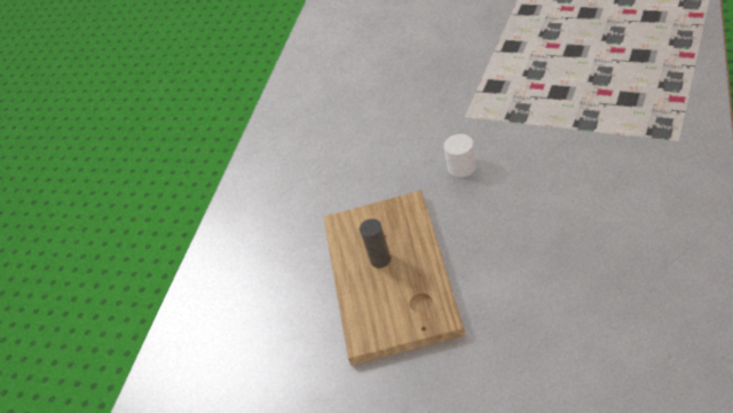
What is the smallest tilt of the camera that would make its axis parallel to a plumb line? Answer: 44 degrees
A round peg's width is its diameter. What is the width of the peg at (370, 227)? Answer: 2.0 cm
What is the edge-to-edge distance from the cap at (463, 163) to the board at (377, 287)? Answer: 3.8 cm
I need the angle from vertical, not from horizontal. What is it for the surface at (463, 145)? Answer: 89 degrees
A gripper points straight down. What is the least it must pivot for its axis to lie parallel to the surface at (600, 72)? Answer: 90 degrees
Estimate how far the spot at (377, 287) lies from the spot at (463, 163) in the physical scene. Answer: 15.4 cm
